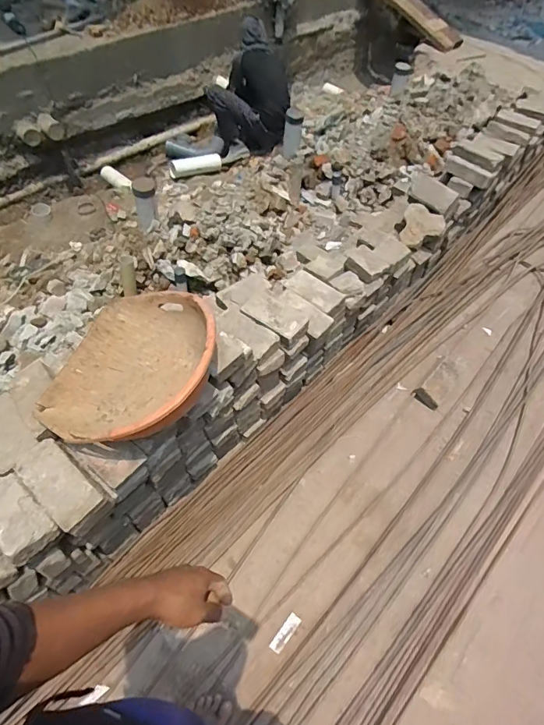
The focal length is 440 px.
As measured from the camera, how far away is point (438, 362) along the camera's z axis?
5.726ft

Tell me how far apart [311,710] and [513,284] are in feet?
6.079

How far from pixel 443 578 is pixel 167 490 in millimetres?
880

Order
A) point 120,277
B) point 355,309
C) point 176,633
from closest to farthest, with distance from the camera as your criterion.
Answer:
point 176,633 < point 355,309 < point 120,277

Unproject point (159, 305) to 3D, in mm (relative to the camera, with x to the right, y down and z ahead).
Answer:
(-303, -154, 1191)

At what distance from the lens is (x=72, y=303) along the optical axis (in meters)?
1.871

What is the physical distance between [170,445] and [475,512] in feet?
3.379

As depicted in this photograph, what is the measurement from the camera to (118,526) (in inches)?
46.70

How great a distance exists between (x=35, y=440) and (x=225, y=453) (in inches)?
24.89

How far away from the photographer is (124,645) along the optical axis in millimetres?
1199

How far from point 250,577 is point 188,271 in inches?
50.49

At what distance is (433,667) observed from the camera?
3.976 feet

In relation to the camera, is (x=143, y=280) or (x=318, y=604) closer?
(x=318, y=604)

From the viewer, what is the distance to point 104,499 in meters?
1.012

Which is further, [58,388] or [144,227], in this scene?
[144,227]

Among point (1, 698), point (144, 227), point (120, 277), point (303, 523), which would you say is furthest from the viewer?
point (144, 227)

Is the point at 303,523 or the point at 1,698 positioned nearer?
the point at 1,698

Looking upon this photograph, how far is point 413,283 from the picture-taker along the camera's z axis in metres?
1.995

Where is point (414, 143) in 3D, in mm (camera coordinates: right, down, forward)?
(822, -1263, 2555)

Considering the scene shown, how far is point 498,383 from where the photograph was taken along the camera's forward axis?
1.735 meters

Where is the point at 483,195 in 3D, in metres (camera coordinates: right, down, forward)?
(0.955, -0.755, 1.996)

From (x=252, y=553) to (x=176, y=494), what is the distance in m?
0.301

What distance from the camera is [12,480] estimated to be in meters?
0.987
